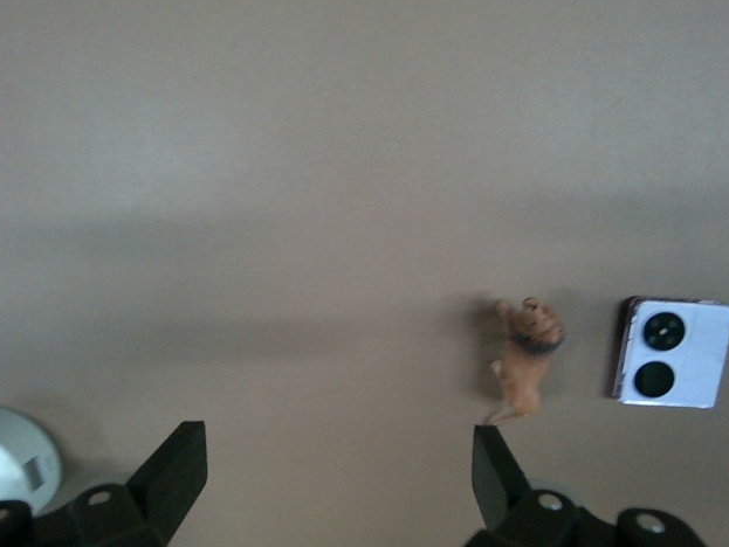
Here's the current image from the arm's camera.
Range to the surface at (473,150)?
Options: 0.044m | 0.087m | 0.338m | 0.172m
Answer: 0.338m
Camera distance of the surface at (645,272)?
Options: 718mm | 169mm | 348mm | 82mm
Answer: 348mm
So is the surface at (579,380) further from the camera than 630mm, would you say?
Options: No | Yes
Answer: No
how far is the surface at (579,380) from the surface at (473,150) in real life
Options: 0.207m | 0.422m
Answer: 0.207m
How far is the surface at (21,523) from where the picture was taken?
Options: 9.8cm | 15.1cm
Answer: 9.8cm
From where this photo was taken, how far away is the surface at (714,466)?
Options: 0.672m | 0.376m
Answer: 0.376m
